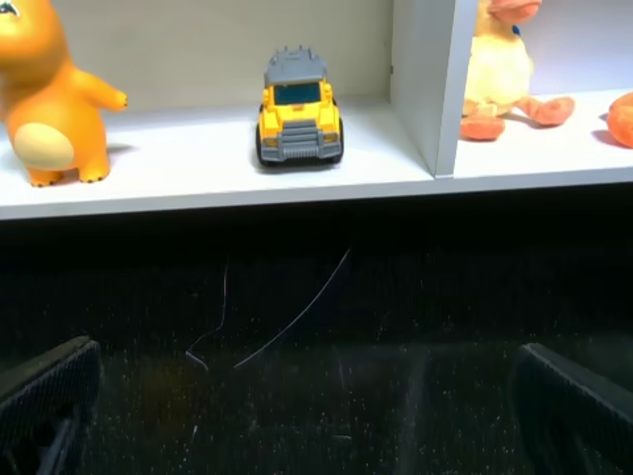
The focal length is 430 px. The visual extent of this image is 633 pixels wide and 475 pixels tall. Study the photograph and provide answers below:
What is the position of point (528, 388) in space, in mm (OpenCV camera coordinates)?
(44, 32, 94)

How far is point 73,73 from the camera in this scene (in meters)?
0.281

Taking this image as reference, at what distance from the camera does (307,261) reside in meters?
0.388

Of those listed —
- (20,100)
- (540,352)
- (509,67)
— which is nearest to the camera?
(540,352)

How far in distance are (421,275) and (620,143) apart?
16.5 centimetres

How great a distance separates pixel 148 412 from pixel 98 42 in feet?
1.199

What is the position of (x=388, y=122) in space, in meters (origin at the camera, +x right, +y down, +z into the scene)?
(0.063, -0.103, 0.387)

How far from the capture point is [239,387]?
0.274 m

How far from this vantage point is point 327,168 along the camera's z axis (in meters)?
0.315

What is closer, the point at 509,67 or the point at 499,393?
the point at 499,393

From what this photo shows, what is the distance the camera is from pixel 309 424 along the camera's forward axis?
252 mm

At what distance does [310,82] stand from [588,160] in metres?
0.192

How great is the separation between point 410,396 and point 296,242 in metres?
0.190

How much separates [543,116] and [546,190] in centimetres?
17.2

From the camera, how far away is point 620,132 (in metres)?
0.306

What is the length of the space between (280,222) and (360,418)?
23.7 centimetres

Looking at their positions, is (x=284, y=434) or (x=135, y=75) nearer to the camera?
(x=284, y=434)

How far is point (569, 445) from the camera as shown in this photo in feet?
0.266

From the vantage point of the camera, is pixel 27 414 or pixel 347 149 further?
pixel 347 149

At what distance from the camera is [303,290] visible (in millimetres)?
354

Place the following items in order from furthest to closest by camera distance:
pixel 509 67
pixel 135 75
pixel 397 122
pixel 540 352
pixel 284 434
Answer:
pixel 135 75 → pixel 397 122 → pixel 509 67 → pixel 284 434 → pixel 540 352

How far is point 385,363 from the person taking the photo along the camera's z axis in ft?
0.950

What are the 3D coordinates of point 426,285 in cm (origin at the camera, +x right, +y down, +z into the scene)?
(8.8, 3.9, 35.5)
